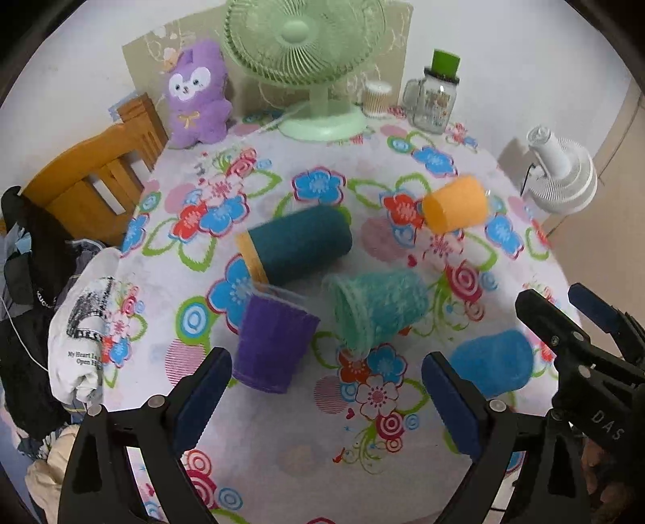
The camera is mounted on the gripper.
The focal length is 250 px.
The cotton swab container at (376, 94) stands 0.074 m high.
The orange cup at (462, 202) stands 0.065 m high.
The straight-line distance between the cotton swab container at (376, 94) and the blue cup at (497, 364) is 0.504 m.
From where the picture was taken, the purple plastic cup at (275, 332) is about 0.183 m away.
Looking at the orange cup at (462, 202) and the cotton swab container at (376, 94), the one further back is the cotton swab container.
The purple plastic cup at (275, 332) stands 0.070 m high.
